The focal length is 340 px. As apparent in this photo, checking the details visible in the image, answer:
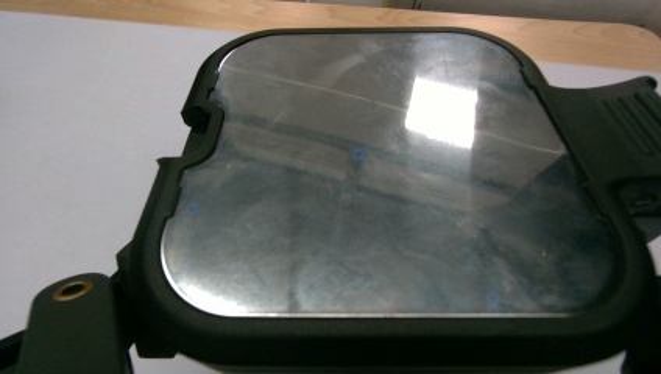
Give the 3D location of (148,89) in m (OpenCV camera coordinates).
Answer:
(-0.130, -0.070, 0.242)

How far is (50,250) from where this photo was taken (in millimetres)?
169

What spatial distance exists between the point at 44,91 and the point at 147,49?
0.079 m

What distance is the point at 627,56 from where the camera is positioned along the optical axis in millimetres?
256

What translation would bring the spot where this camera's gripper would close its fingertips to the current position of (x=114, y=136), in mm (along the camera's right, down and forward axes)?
(-146, -39, 103)

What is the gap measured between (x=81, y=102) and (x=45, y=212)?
9.5cm

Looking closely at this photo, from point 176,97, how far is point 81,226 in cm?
10.4

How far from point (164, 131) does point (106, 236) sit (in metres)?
0.075

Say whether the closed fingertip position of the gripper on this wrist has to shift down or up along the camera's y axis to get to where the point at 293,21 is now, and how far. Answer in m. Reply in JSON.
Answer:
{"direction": "up", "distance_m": 0.163}

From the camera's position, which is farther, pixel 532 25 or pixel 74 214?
pixel 532 25

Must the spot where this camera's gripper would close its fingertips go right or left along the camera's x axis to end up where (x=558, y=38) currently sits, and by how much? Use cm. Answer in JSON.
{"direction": "right", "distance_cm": 17.9}

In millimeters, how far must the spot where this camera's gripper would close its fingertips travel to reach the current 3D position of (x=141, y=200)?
133

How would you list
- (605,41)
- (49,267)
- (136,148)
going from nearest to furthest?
(49,267), (136,148), (605,41)

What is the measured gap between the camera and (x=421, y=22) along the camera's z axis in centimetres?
30.4

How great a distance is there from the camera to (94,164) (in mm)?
202

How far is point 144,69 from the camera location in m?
0.257

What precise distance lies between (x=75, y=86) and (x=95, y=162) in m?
0.091

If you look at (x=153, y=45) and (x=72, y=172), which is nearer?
(x=72, y=172)

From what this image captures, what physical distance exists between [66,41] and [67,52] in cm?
1.9

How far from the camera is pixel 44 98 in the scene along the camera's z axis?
0.798 feet

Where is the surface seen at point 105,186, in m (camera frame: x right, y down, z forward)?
(-0.128, 0.000, 0.191)

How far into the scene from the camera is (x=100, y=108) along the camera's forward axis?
23.3cm

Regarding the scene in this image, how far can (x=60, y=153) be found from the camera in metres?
0.210

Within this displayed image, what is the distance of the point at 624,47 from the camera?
263mm

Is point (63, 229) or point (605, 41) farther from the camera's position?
point (605, 41)

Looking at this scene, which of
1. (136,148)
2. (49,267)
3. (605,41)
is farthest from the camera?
(605,41)

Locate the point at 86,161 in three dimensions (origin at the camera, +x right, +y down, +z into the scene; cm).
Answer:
(-14.7, -1.5, 20.4)
